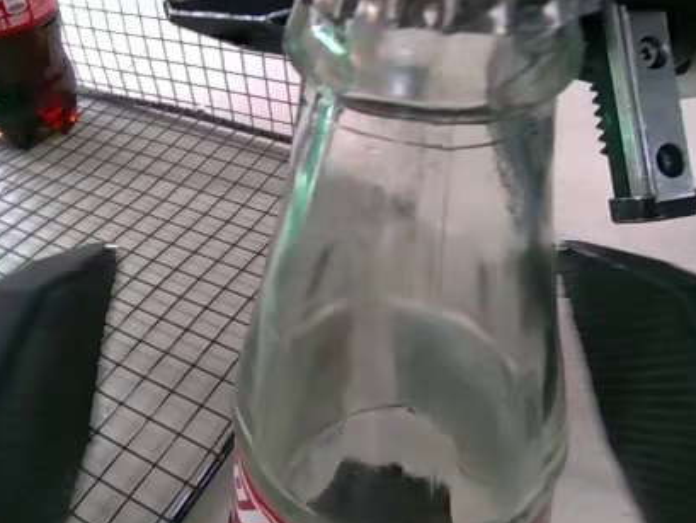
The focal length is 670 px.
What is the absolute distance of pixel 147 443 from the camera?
0.21 m

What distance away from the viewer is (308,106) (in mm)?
82

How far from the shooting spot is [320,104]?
0.260ft

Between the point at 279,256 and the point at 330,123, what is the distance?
2.1 cm

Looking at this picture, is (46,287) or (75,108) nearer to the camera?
(46,287)

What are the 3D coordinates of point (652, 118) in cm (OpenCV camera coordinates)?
(5.6, -2.7, 12.9)

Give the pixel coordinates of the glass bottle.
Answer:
(416, 319)

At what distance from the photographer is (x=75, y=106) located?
1.163ft

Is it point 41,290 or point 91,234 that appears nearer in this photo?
point 41,290

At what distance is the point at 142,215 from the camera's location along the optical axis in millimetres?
302

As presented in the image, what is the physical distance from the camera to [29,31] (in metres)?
0.30

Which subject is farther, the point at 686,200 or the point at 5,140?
the point at 5,140

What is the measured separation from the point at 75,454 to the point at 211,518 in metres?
0.13

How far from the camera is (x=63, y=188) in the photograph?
0.32 m

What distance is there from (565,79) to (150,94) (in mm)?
339

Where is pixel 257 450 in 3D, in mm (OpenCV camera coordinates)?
(-13, 28, 100)

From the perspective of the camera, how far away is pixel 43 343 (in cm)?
6.9
